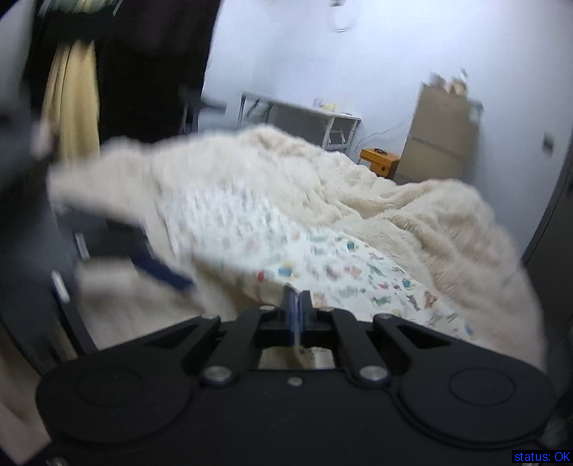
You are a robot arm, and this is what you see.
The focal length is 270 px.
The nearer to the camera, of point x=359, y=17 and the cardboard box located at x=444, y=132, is the cardboard box located at x=444, y=132.
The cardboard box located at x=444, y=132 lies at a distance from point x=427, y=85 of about 1 foot.
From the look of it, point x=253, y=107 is 7 feet from the camera.
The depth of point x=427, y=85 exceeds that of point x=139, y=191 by 2 feet.
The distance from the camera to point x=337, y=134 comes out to 6 feet.
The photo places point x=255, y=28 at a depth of 7 feet.
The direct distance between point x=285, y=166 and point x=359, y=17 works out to 6 feet.
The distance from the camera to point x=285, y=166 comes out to 3 feet.
